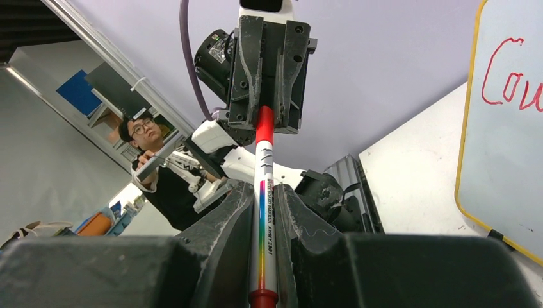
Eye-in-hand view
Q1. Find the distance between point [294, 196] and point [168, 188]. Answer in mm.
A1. Close to 1619 mm.

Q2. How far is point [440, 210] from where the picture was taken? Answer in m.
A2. I'd estimate 0.437 m.

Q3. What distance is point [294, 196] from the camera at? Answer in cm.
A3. It's about 11.6 cm away.

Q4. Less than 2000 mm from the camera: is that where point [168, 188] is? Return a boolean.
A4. True

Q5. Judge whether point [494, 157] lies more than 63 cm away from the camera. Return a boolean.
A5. False

